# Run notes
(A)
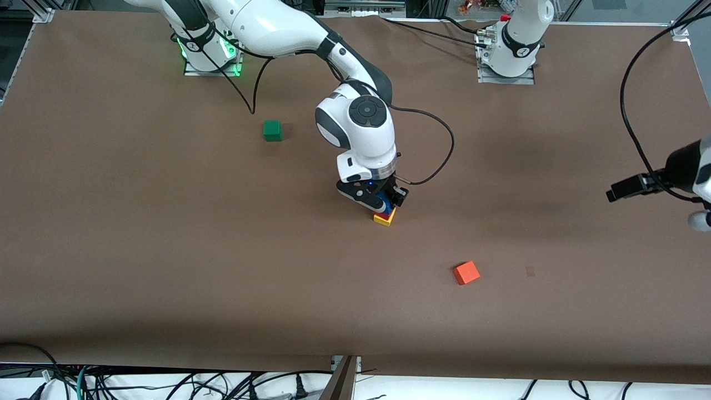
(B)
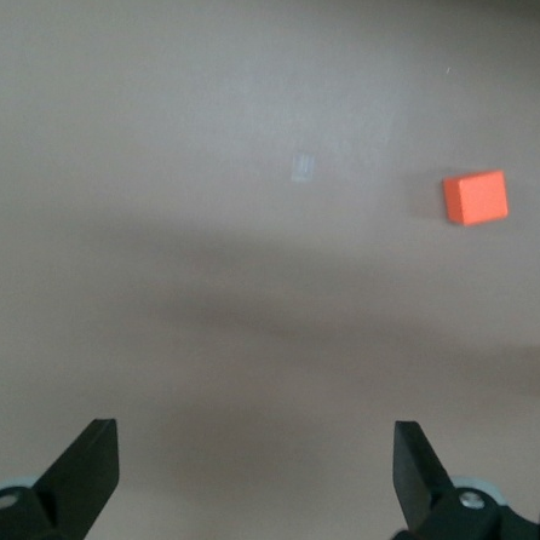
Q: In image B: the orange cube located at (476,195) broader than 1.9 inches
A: Yes.
